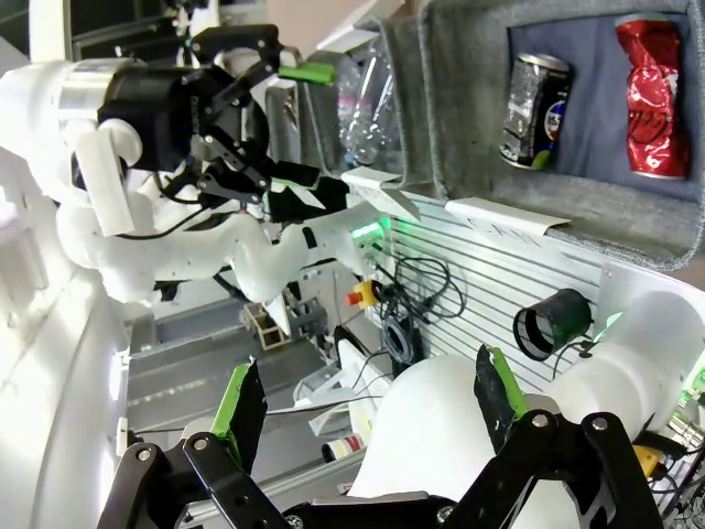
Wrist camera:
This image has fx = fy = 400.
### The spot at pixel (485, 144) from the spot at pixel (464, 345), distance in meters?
0.548m

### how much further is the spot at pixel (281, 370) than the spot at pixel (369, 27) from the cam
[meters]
4.126m

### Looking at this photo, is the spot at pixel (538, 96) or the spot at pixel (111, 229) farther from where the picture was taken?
the spot at pixel (538, 96)

